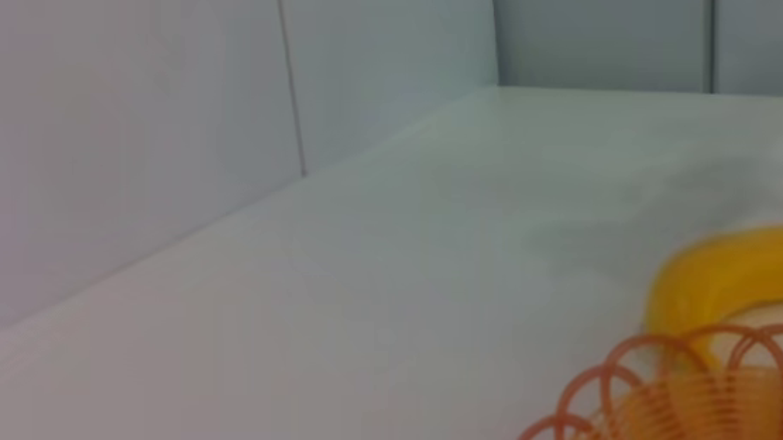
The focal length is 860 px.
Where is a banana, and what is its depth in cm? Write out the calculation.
Position in the image: (731, 274)
Edges: (764, 228), (778, 300)
Apparent size = sqrt((778 - 764)^2 + (300 - 228)^2) = 73 px
Physical size ≈ 4.0 cm
Depth = focal length * physical size / apparent size = 860 * 4.0 / 73 = 47.1 cm
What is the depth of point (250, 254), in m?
0.60
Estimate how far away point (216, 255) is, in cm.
60.5
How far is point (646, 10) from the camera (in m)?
1.02
